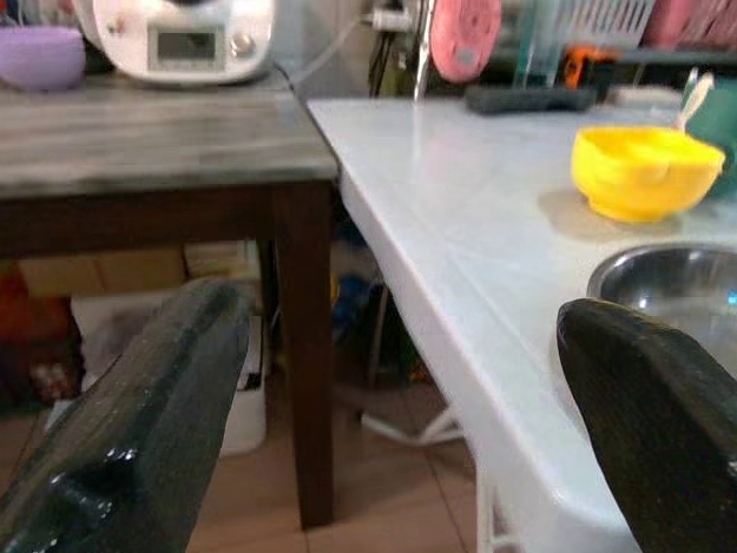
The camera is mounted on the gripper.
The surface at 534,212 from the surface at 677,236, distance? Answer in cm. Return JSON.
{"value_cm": 10.5}
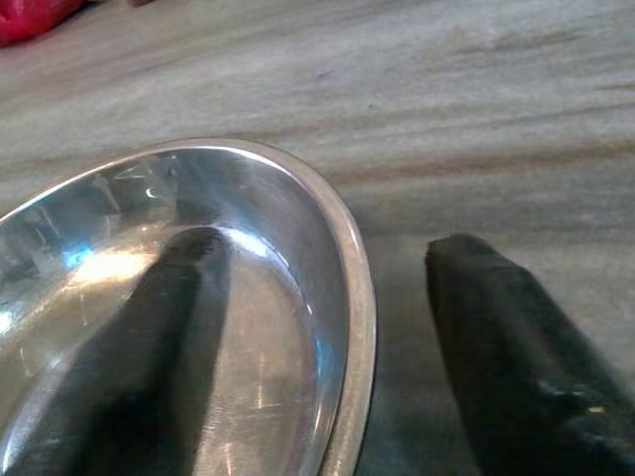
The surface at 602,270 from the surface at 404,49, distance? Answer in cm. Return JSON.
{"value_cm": 12.7}
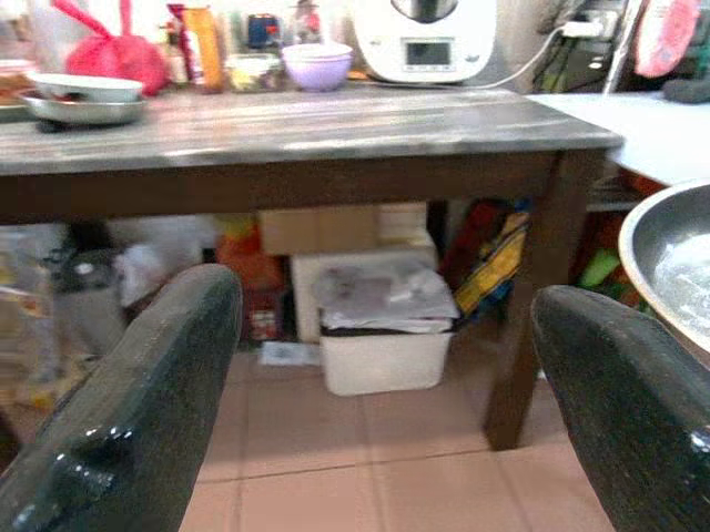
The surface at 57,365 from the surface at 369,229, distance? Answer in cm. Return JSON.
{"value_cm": 80.5}
